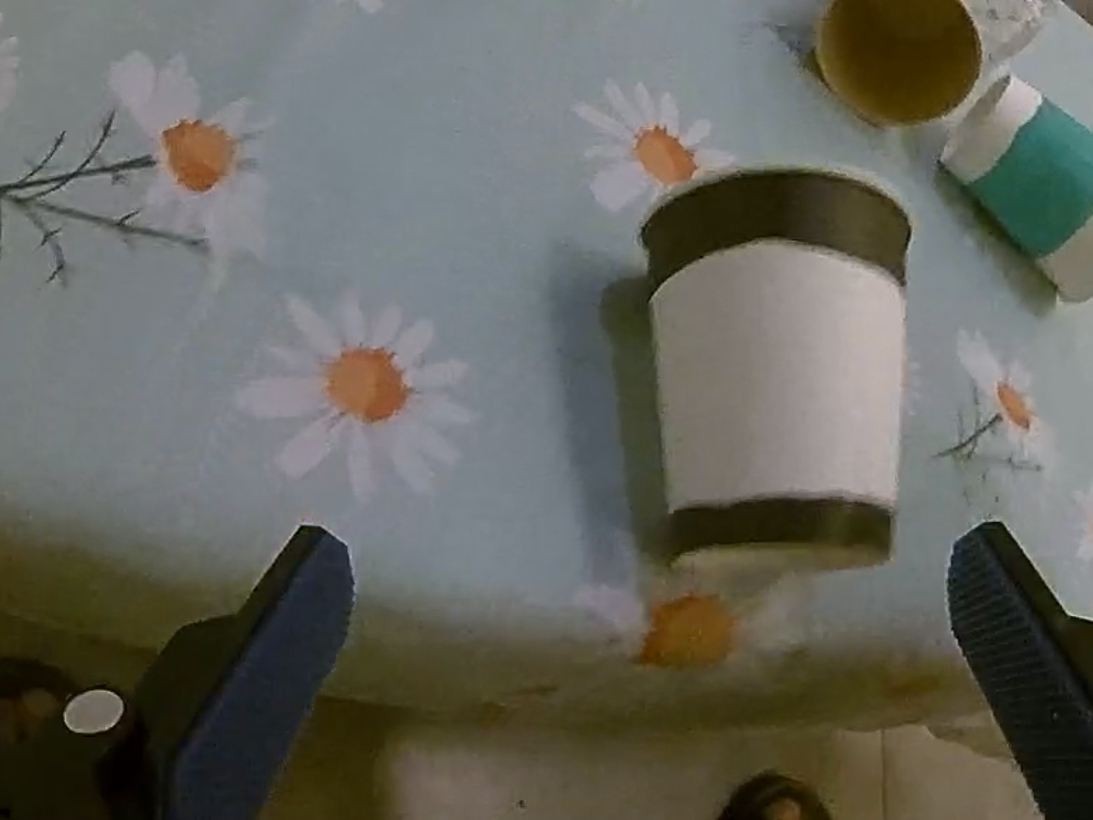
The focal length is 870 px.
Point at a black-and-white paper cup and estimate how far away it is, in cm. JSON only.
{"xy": [777, 373], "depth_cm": 19.5}
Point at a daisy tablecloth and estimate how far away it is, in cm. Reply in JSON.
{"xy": [18, 41], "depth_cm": 17.7}
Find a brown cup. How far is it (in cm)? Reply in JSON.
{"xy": [898, 41], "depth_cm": 34.5}
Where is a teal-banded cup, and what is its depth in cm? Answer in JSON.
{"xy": [1051, 190], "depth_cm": 34.2}
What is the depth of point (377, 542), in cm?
18.0
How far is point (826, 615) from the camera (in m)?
0.235
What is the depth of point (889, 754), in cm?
71.4
